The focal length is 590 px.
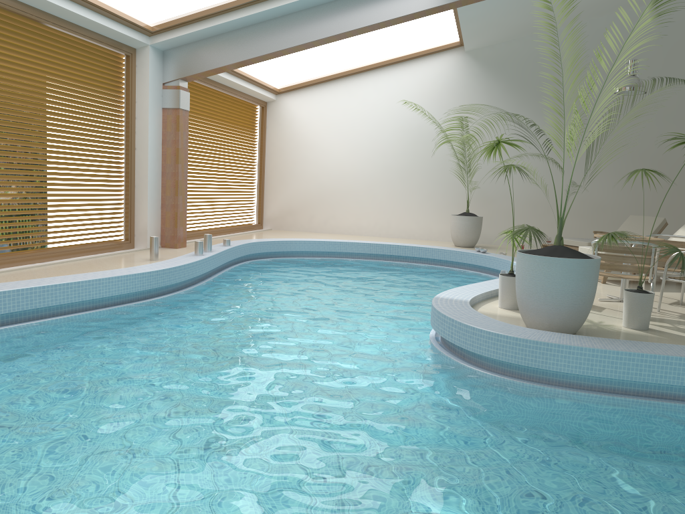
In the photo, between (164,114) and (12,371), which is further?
(164,114)

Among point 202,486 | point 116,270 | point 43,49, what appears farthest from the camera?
point 43,49

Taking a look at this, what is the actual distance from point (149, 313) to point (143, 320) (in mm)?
326

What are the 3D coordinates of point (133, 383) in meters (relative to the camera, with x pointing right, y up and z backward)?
(-1.40, -0.84, -3.96)

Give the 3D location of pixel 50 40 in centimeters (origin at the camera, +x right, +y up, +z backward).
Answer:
(-371, 275, -753)

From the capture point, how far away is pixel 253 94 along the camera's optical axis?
1304 centimetres

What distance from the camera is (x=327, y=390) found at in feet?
13.1

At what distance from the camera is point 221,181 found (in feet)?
41.3

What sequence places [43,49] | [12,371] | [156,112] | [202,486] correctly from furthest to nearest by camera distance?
[156,112], [43,49], [12,371], [202,486]

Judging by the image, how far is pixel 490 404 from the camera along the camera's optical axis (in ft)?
12.7

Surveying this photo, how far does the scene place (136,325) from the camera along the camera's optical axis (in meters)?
5.49

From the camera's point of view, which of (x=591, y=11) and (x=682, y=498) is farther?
(x=591, y=11)

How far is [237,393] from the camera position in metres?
3.85

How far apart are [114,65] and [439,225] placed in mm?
7493

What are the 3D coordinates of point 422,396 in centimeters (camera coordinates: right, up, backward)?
(54, -93, -397)

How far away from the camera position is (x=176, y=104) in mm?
9210

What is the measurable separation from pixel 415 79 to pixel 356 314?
27.0ft

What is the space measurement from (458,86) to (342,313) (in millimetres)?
8196

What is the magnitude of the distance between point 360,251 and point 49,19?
249 inches

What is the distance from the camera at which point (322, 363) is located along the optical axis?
4.62 meters

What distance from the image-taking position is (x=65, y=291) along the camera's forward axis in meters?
5.65

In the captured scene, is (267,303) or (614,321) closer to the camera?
(614,321)

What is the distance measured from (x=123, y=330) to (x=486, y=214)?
9454 mm
